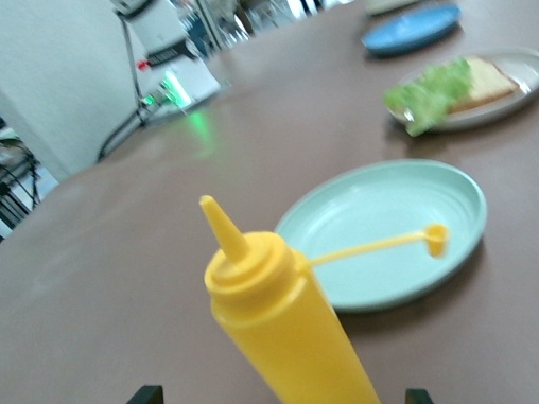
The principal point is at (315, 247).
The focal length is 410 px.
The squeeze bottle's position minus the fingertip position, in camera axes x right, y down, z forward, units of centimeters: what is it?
(-0.6, -3.6, -0.2)
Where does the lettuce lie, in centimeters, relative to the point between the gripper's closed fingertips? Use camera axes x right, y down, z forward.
(14.3, -23.8, 33.0)
